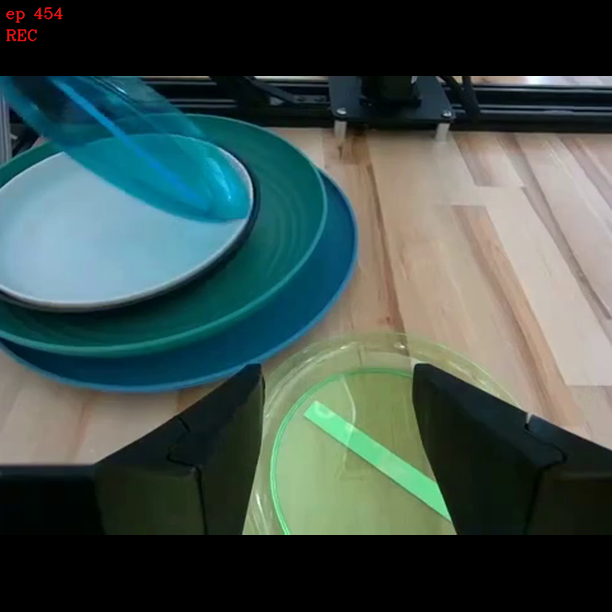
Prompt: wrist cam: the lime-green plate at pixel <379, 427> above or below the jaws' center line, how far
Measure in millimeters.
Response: down: 85 mm

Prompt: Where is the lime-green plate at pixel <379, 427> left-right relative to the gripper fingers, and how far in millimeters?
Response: right: 28 mm

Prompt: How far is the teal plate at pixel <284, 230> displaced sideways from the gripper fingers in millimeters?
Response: left: 27 mm

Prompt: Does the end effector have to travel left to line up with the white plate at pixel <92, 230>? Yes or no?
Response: yes

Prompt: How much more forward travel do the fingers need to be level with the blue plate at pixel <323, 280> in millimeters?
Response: approx. 164 mm

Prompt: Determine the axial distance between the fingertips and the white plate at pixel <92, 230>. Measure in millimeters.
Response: approx. 197 mm

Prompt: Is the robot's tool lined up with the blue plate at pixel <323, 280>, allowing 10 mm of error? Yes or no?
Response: no

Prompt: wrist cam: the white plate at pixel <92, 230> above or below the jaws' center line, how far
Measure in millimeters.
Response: up: 4 mm

